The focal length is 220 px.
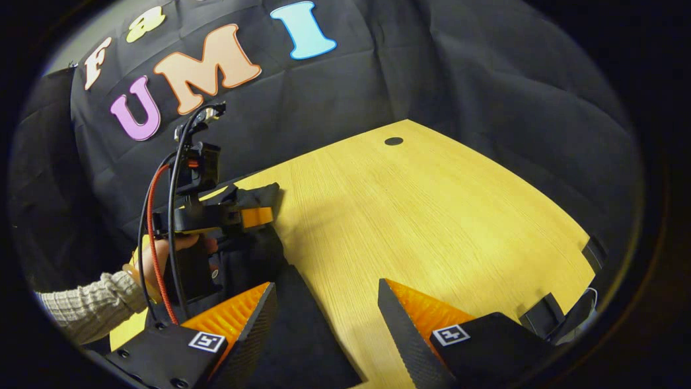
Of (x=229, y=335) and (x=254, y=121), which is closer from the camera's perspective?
(x=229, y=335)

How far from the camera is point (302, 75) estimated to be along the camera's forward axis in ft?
1.983

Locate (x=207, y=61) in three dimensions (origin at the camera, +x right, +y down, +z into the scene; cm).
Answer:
(-44.3, -53.9, 49.6)

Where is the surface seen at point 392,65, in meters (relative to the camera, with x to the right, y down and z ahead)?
(0.175, -0.510, 0.622)

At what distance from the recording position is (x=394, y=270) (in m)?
0.259

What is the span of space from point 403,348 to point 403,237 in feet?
0.738

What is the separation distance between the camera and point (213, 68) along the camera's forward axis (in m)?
0.519

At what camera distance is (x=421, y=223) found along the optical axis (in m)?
0.316

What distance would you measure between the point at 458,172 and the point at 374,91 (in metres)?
0.453

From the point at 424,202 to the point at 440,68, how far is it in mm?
671

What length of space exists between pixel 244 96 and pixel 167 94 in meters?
0.327

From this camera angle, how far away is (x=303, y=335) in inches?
7.49

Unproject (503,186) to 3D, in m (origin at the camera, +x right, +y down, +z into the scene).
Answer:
(0.297, -0.025, 0.330)

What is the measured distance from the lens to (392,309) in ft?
0.381

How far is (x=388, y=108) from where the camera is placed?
2.328 feet

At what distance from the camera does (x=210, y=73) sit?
52.7cm

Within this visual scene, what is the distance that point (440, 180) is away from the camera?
0.397 meters

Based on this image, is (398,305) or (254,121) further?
(254,121)

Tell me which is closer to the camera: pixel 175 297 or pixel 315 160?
pixel 175 297

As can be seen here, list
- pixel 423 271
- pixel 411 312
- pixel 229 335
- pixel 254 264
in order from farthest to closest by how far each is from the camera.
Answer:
pixel 254 264
pixel 423 271
pixel 411 312
pixel 229 335

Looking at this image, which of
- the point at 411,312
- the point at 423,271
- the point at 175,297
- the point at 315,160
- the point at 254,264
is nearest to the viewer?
the point at 411,312

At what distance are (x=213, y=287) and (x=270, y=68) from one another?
2.327ft

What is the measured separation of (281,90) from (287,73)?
7.4 cm
